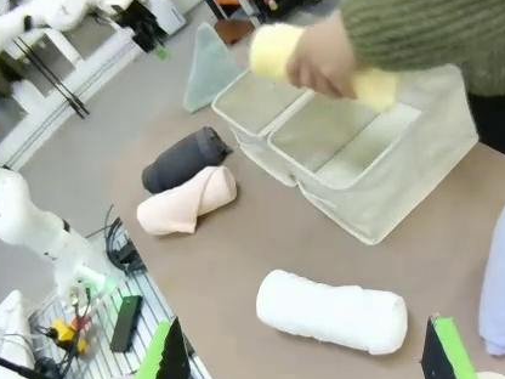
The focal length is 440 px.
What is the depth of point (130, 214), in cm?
103.4
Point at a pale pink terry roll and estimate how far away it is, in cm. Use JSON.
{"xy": [169, 211], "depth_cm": 86.4}
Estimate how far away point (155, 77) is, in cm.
362.1
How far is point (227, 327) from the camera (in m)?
0.720
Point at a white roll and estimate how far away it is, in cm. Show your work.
Location: (356, 317)
Endpoints: (326, 340), (337, 286)
Size in pixels = √((337 − 326)² + (340 − 286)²) = 55 px
Actual size ≈ 7.5 cm
Distance = focal length × actual size / size in pixels = 440 × 7.5 / 55 = 60.0 cm
